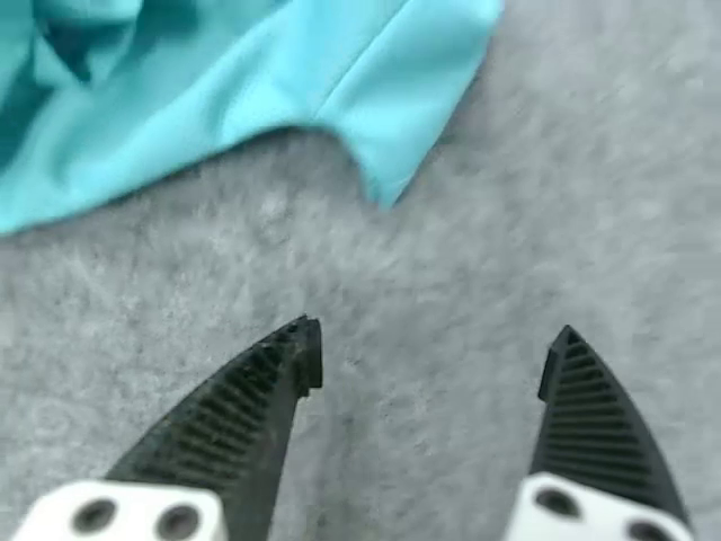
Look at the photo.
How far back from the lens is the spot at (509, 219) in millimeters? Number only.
178
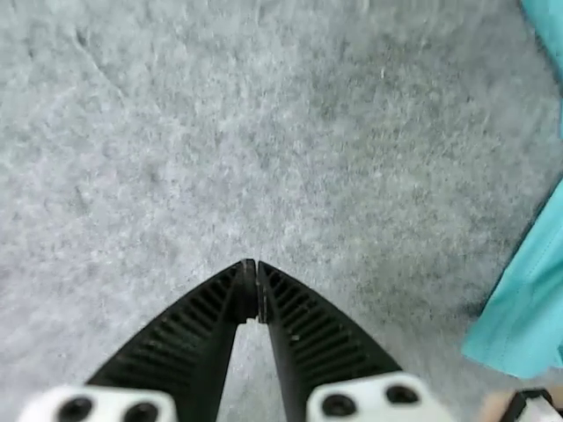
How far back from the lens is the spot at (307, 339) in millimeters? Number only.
93
